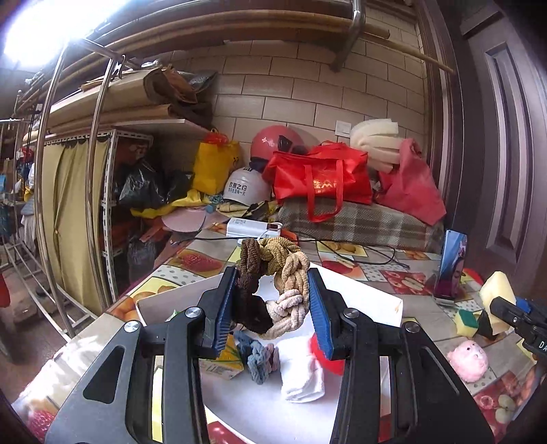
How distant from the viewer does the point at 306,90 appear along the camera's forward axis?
0.957m

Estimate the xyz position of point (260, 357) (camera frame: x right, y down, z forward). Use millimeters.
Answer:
(-9, 113, 153)

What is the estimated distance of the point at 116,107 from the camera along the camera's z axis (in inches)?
21.13

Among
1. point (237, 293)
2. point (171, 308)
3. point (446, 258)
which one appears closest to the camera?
point (237, 293)

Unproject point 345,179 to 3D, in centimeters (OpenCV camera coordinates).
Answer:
(26.4, -15.4, 69.9)

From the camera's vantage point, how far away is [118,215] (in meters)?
0.804

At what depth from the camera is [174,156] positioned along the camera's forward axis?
41.45 inches

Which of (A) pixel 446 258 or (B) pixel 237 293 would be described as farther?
(A) pixel 446 258

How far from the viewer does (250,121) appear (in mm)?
1025

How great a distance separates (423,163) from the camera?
2.243 feet

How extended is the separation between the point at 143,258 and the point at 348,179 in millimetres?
904

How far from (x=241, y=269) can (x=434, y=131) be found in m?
1.197

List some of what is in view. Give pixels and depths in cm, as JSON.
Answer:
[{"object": "white tray", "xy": [359, 290], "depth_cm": 32.6}]

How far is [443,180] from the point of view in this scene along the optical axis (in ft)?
2.407

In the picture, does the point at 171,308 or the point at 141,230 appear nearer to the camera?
the point at 171,308

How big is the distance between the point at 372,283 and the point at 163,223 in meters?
0.830

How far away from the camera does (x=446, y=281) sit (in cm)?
33.8

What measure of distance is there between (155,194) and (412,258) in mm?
1006
